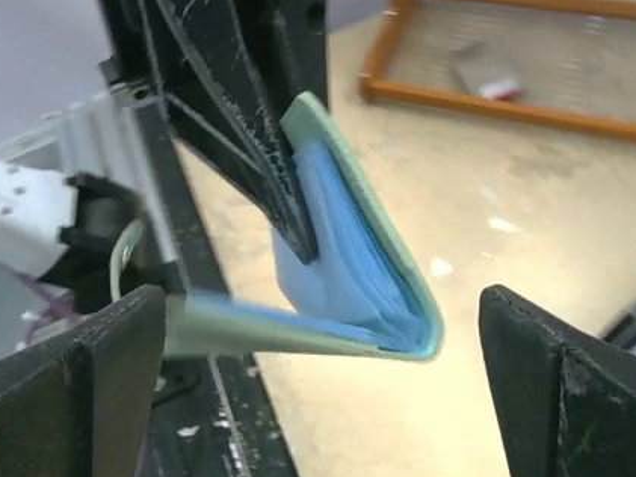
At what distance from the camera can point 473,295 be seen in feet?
1.66

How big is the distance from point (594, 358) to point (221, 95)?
0.423 ft

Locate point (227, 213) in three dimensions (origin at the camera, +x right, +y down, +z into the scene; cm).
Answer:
(-9.1, -2.5, 59.7)

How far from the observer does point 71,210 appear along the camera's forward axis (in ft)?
1.38

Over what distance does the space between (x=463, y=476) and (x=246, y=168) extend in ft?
1.07

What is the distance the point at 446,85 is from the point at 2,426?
61.3 cm

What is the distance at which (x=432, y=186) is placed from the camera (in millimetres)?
571

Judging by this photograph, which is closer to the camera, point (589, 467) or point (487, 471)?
point (589, 467)

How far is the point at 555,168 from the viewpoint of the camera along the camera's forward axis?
55.8cm

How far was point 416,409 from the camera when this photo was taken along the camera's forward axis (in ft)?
1.53

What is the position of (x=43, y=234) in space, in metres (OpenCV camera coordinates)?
(-0.185, -0.003, 0.399)

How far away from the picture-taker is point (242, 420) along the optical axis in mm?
488

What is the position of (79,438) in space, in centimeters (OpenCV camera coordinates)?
(-4.0, 3.3, 9.9)

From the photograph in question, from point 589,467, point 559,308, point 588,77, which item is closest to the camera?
point 589,467

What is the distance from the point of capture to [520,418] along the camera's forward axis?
0.12m

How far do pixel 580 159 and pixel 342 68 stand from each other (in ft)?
0.91

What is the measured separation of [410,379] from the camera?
478 millimetres

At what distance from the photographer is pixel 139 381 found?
130 millimetres

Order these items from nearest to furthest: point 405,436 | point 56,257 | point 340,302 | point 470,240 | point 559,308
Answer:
point 340,302, point 56,257, point 405,436, point 559,308, point 470,240

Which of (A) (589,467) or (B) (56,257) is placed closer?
(A) (589,467)

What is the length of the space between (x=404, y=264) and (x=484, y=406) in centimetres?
32.8

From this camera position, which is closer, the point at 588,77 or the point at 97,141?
the point at 588,77

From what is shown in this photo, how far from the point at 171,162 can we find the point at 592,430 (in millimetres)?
607
